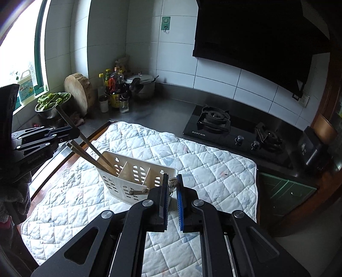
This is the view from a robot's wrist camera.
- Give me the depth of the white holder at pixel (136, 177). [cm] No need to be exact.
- 35 cm
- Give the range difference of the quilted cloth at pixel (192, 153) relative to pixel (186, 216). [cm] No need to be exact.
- 47 cm
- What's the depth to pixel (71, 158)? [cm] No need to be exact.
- 46 cm
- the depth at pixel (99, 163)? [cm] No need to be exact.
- 27 cm
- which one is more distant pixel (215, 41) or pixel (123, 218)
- pixel (215, 41)
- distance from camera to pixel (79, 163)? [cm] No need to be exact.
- 44 cm
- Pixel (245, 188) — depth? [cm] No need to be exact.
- 42 cm
